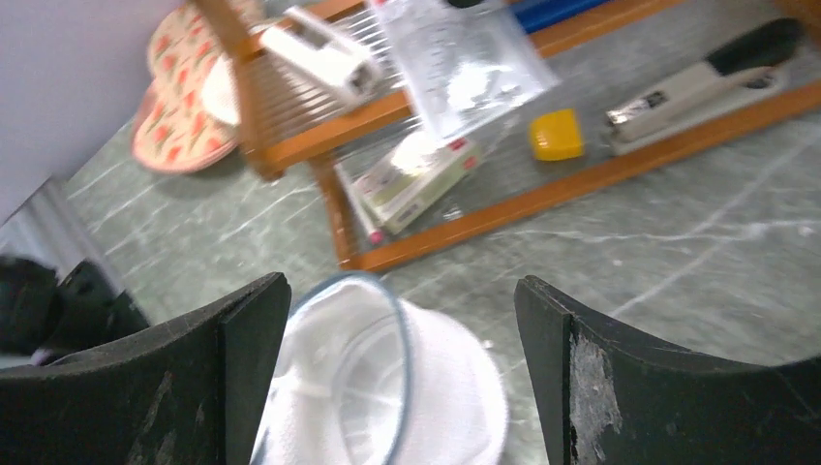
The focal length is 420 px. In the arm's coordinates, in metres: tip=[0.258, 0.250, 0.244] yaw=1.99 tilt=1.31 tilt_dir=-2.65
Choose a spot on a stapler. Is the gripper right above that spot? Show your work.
Stapler: pixel (740, 75)
Where the gripper would land: (483, 360)
Gap right in the picture ~ 0.222 m
Gap up in the picture ~ 0.204 m
Picture right, in the arm's axes = (cos(yaw), sin(yaw)) = (cos(1.99), sin(1.99)) = (-0.407, 0.913)
Picture up, in the arm's axes = (-sin(yaw), cos(yaw)) = (-0.913, -0.407)
Move = gap right * picture right + gap up * picture up = 0.222 * (-0.407, 0.913) + 0.204 * (-0.913, -0.407) = (-0.277, 0.120) m
Goal = tip + move = (0.258, 0.250) + (-0.277, 0.120) = (-0.019, 0.370) m
Distance to move = sqrt((-0.277)**2 + 0.120**2) = 0.302 m
Lined up (within 0.02 m)? 0.302 >= 0.02, so no
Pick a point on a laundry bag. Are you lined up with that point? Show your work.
Laundry bag: pixel (385, 396)
Where the gripper would land: (483, 360)
Gap right in the picture ~ -0.091 m
Gap up in the picture ~ -0.024 m
Picture right, in the arm's axes = (cos(yaw), sin(yaw)) = (cos(1.99), sin(1.99)) = (-0.407, 0.913)
Picture up, in the arm's axes = (-sin(yaw), cos(yaw)) = (-0.913, -0.407)
Move = gap right * picture right + gap up * picture up = -0.091 * (-0.407, 0.913) + (-0.024) * (-0.913, -0.407) = (0.059, -0.073) m
Goal = tip + move = (0.258, 0.250) + (0.059, -0.073) = (0.317, 0.177) m
Distance to move = sqrt(0.059**2 + (-0.073)**2) = 0.094 m
Lined up (within 0.02 m)? 0.094 >= 0.02, so no
